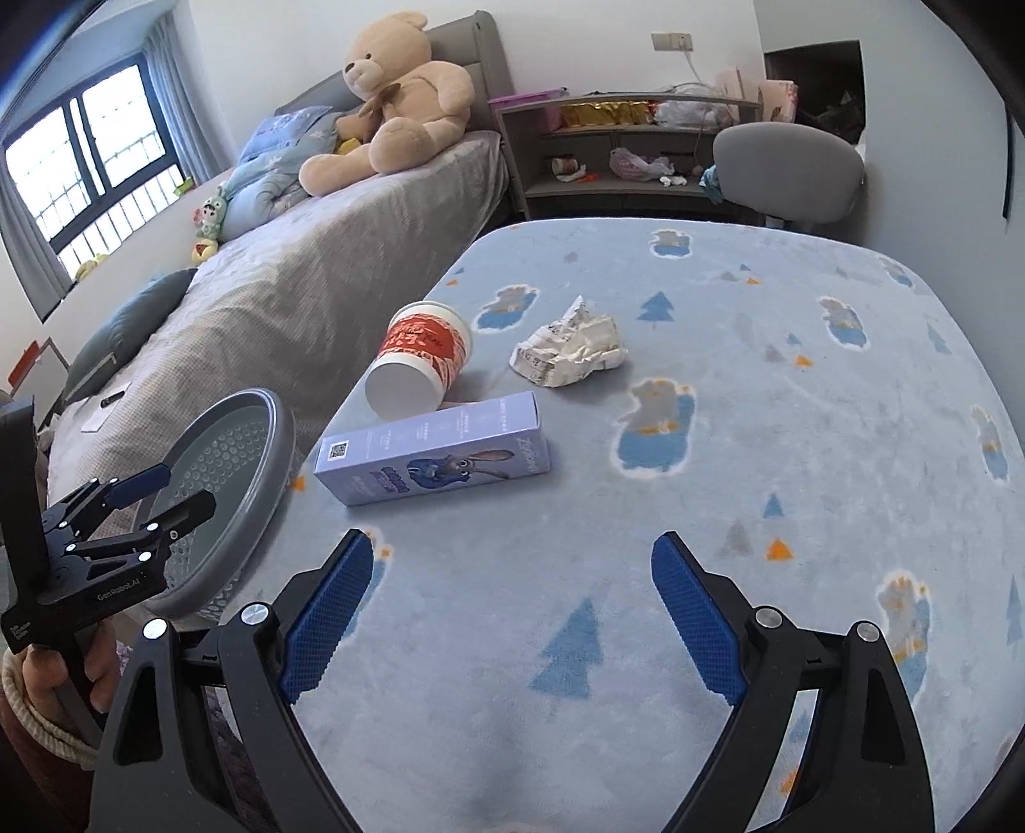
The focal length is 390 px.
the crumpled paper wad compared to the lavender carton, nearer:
the lavender carton
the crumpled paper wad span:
8 cm
